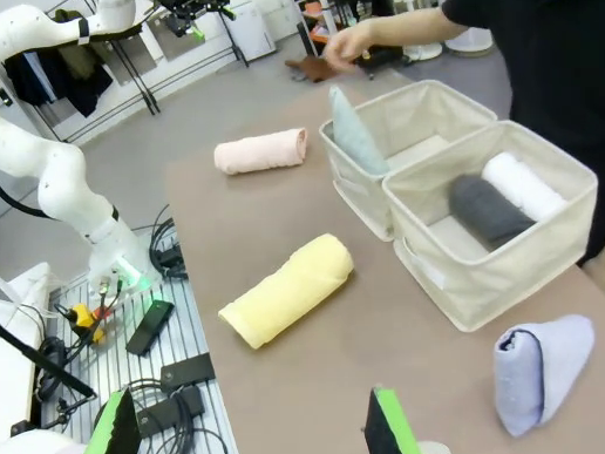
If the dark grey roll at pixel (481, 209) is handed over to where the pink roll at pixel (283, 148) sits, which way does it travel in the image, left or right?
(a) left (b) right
a
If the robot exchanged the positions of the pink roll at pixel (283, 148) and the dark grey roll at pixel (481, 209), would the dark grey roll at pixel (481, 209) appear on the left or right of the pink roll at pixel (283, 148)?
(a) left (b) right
a
